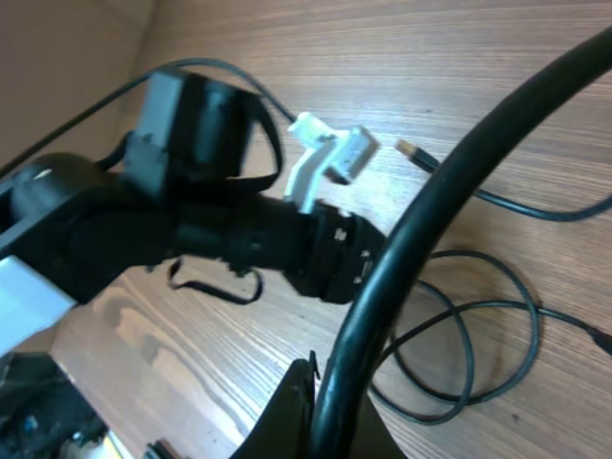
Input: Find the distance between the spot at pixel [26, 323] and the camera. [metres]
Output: 0.220 metres
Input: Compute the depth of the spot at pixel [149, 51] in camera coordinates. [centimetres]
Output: 79.4 centimetres
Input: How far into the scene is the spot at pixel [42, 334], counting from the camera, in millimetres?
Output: 838 millimetres
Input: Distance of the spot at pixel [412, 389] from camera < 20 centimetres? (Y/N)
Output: N
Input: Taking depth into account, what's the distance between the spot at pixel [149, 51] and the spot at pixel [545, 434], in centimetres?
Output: 84.5 centimetres
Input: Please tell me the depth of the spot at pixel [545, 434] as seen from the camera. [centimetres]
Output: 31.9 centimetres
